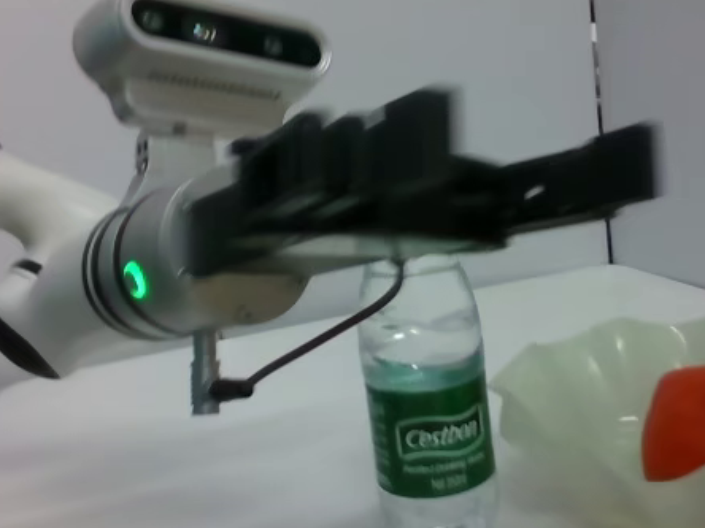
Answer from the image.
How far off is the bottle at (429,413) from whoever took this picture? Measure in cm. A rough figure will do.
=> 44
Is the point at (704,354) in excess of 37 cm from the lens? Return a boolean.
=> true
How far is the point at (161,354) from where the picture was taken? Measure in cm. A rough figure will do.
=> 87
